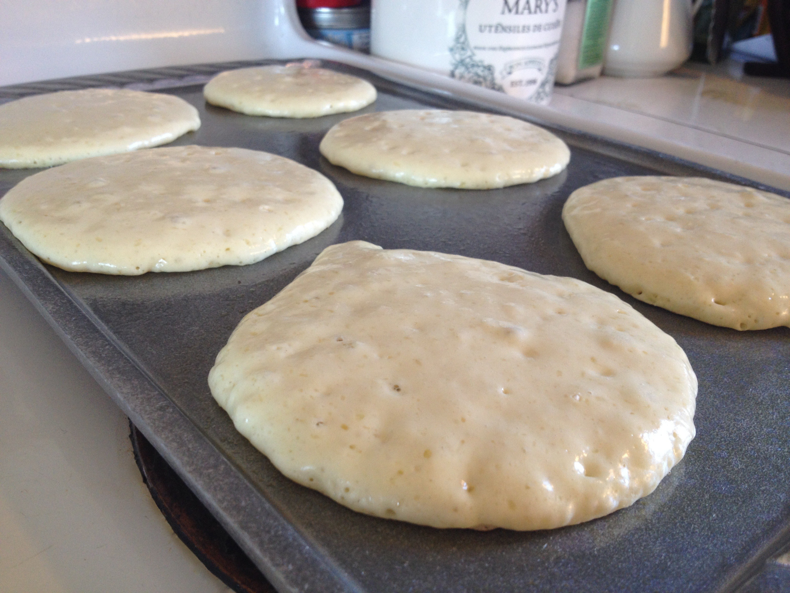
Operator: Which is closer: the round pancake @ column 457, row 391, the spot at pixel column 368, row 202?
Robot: the round pancake @ column 457, row 391
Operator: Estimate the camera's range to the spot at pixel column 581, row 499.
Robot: around 0.224 m
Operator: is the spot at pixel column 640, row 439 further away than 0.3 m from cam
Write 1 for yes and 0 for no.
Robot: 0
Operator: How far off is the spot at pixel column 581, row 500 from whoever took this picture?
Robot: around 0.223 m
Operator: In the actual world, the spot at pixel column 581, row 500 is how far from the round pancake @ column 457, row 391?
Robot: around 0.039 m
